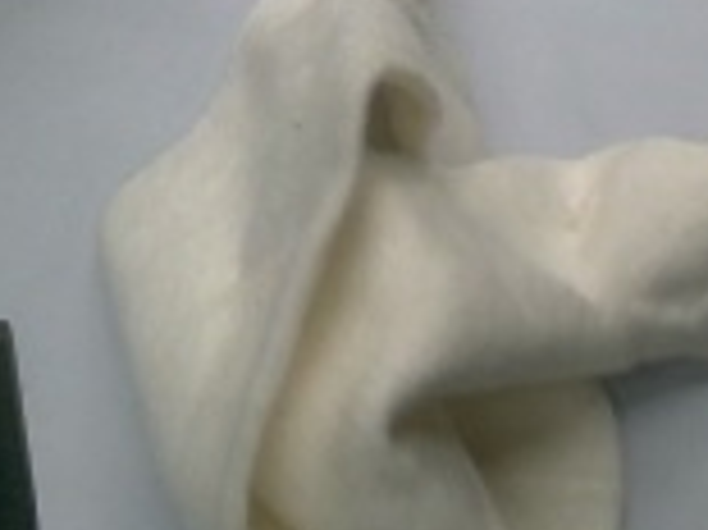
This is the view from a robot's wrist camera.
Question: Which one's further back, the white sock @ [445, 354] or the spot at [554, 11]?
Answer: the spot at [554, 11]

Question: Quick one: depth of the spot at [331, 472]?
Answer: 0.116 metres

Question: Give me the range from the camera to the spot at [372, 276].
Answer: 0.125 metres

Question: Please identify which of the spot at [20, 322] and the spot at [513, 20] is nearest the camera.
Answer: the spot at [20, 322]

Question: I'd like to know which is nearer the camera: the spot at [6, 203] or the spot at [294, 404].
Answer: the spot at [294, 404]

Question: Measure the straight-line distance from the spot at [331, 472] to the white sock @ [445, 354].
Answer: 0.020 metres

